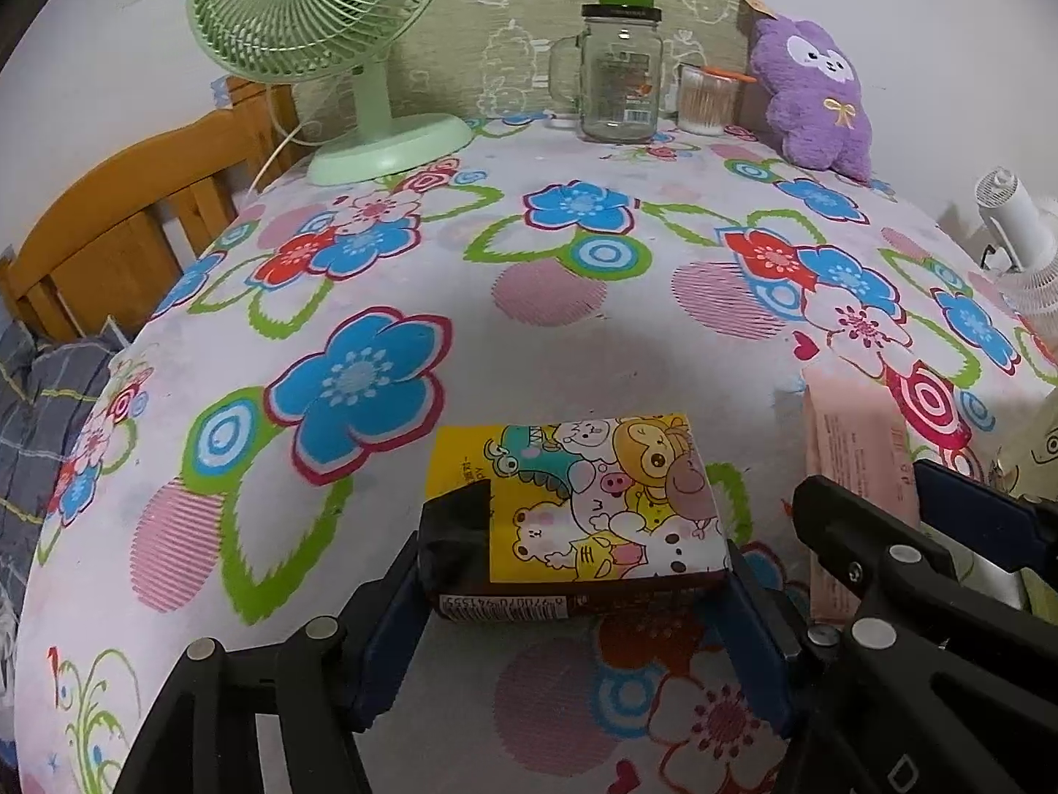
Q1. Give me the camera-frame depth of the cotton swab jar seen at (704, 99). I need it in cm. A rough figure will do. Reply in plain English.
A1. The range from the camera to the cotton swab jar seen at (704, 99) is 37 cm.

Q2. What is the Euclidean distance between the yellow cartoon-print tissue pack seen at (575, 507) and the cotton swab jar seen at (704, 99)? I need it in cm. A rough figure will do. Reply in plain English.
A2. In the real scene, the yellow cartoon-print tissue pack seen at (575, 507) and the cotton swab jar seen at (704, 99) are separated by 47 cm, point to point.

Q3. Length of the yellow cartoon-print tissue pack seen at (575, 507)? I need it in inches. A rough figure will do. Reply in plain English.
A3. The actual length of the yellow cartoon-print tissue pack seen at (575, 507) is close to 3 in.

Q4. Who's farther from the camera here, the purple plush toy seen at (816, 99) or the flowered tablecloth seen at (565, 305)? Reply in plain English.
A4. Of the purple plush toy seen at (816, 99) and the flowered tablecloth seen at (565, 305), the one sitting further away is the purple plush toy.

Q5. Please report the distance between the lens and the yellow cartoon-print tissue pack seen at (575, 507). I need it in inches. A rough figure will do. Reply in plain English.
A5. Relative to the camera, the yellow cartoon-print tissue pack seen at (575, 507) sits at a depth of 4 in.

